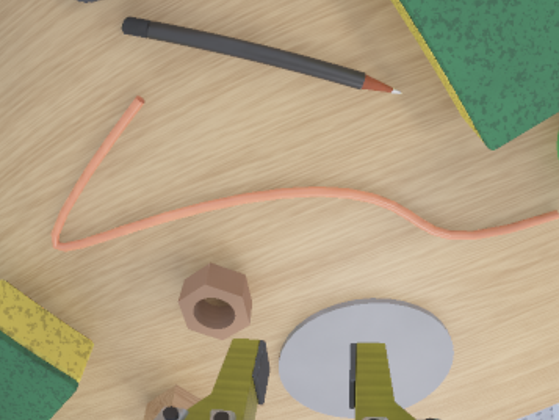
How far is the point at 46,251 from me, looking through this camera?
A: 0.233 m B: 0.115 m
A

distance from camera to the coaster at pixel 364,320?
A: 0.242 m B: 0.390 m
A

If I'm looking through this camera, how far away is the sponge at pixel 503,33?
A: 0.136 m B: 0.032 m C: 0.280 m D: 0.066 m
A

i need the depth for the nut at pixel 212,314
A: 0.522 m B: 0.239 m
B

